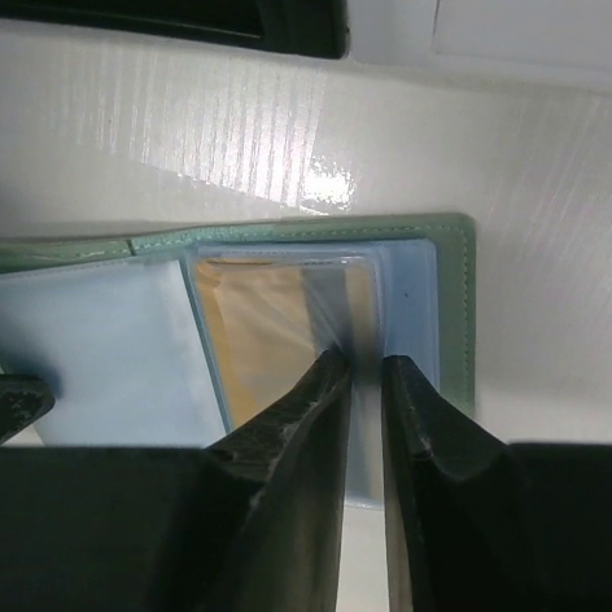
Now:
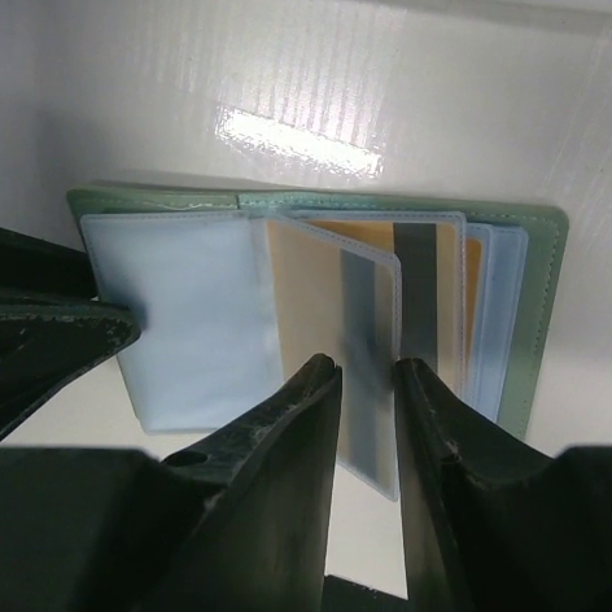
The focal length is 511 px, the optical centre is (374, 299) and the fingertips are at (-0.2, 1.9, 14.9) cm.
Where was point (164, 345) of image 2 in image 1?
[84, 410]
